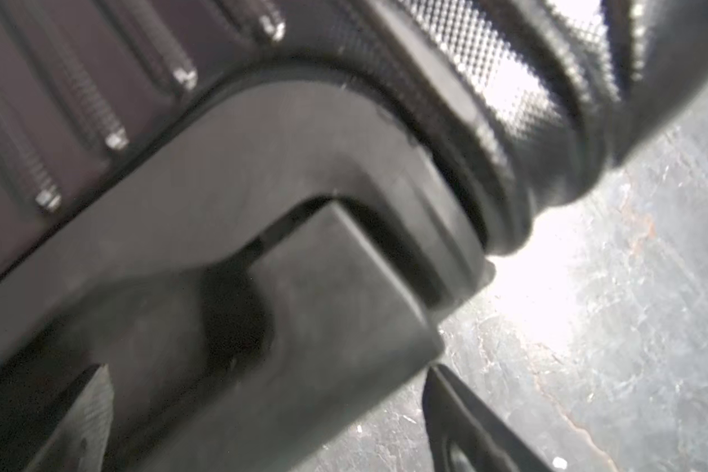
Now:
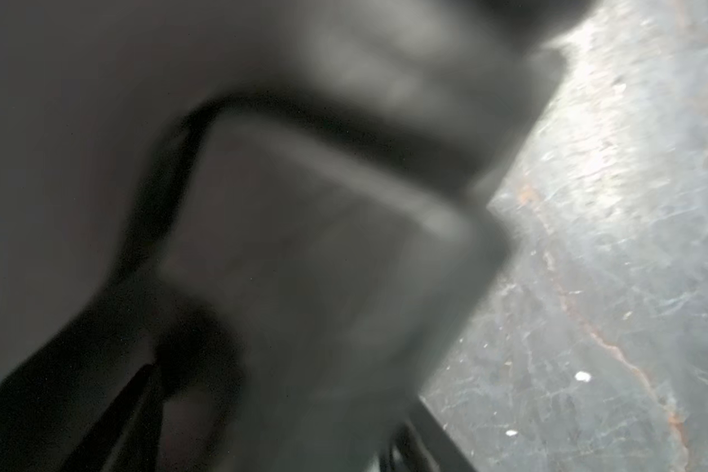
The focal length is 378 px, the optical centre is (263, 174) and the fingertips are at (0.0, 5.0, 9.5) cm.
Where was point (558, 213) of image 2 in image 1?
[526, 293]
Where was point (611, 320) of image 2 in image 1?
[577, 402]
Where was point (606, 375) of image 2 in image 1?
[580, 462]
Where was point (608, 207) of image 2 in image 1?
[563, 293]
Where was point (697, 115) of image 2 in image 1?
[618, 222]
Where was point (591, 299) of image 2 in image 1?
[558, 379]
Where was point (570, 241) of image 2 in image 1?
[536, 321]
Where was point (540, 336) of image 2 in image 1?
[520, 417]
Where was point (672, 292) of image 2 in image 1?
[622, 375]
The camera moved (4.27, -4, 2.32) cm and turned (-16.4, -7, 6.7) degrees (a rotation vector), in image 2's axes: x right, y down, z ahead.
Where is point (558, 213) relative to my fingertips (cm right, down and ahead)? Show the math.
Same point in image 1: (526, 293)
Lens distortion: small, but non-square pixels can throw off triangulation
Depth by eye: about 22.4 cm
Right of the camera = (x - centre x) * depth / focal length = (558 - 263) * 22.4 / 378 = 17.5 cm
Down from the camera = (y - centre y) * depth / focal length = (213 - 174) * 22.4 / 378 = 2.3 cm
From the fingertips = (right, down, depth) - fingertips = (17.5, 2.3, 22.4) - (0.0, 5.0, 9.5) = (17.5, -2.7, 12.9) cm
Would closing now pinch that exact spot? no
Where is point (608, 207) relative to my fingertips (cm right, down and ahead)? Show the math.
Same point in image 1: (563, 293)
Lens distortion: small, but non-square pixels can throw off triangulation
Depth by eye: about 21.8 cm
Right of the camera = (x - centre x) * depth / focal length = (608 - 263) * 21.8 / 378 = 19.9 cm
Down from the camera = (y - centre y) * depth / focal length = (207 - 174) * 21.8 / 378 = 1.9 cm
From the fingertips = (right, down, depth) - fingertips = (19.9, 1.9, 21.8) - (0.0, 5.0, 9.5) = (19.9, -3.1, 12.3) cm
Would closing now pinch that exact spot? no
